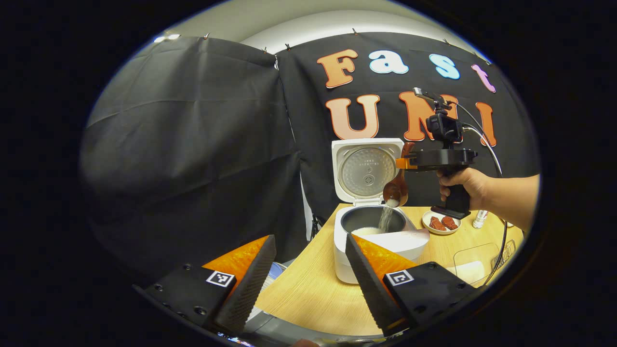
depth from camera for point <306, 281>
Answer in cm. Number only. 36.3
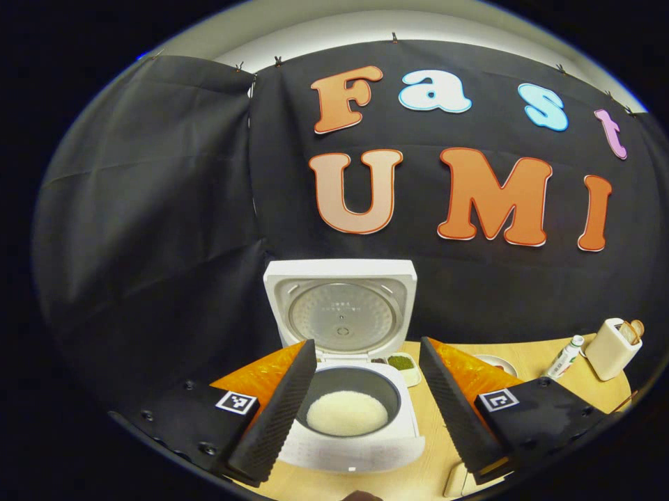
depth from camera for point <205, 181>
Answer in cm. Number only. 63.2
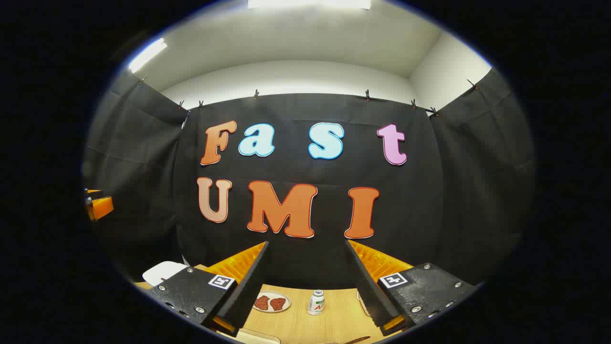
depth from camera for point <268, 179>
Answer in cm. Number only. 77.4
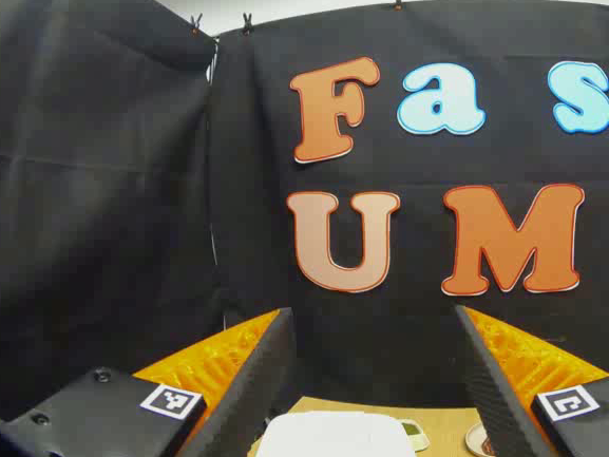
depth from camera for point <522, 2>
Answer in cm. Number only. 62.9
